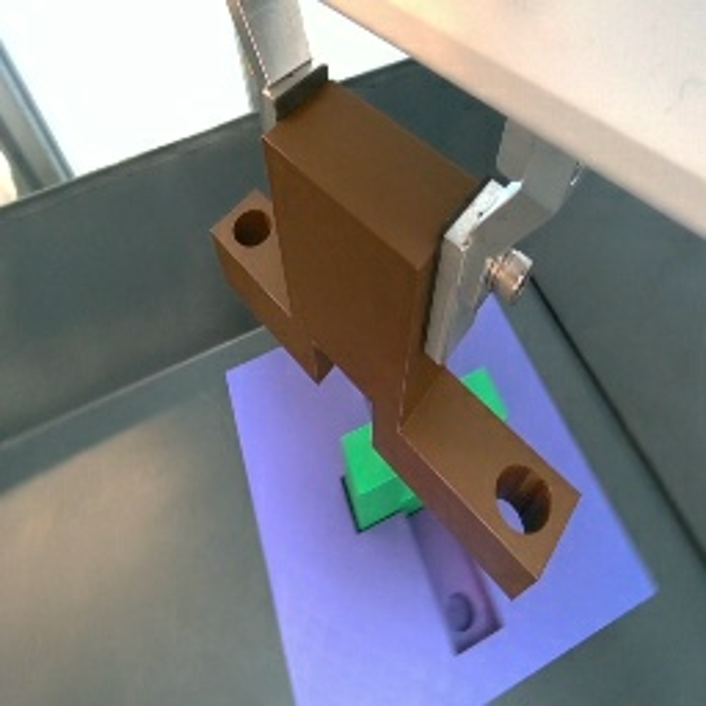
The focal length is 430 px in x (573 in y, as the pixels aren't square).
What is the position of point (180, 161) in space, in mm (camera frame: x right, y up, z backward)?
(-127, 111, -330)

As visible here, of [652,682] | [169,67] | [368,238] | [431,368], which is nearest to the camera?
[368,238]

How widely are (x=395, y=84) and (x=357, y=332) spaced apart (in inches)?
10.82

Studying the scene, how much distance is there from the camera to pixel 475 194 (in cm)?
11.5

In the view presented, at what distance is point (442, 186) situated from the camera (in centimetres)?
11.7

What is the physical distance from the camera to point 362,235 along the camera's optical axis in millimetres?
115

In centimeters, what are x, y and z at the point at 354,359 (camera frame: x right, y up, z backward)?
(0.3, -0.2, -16.0)

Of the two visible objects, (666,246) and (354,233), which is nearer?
(354,233)

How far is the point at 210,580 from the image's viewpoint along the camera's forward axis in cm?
33.5

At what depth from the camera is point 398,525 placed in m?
0.296

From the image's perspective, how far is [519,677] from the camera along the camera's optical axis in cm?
25.6

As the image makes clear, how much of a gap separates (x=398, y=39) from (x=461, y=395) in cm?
11.2

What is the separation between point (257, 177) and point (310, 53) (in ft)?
0.774

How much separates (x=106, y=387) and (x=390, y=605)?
0.298 meters

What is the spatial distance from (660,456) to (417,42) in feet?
1.238

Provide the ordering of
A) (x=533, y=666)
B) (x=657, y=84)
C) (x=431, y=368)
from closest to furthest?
(x=657, y=84), (x=431, y=368), (x=533, y=666)

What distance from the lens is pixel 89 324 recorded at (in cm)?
36.3

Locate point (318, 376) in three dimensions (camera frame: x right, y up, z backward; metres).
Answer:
(-0.013, -0.008, -0.205)

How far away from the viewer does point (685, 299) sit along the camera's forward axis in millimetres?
339

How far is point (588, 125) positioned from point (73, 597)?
0.403m

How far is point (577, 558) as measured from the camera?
0.281 meters

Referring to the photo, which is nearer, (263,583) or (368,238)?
(368,238)

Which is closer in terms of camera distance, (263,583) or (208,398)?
(263,583)
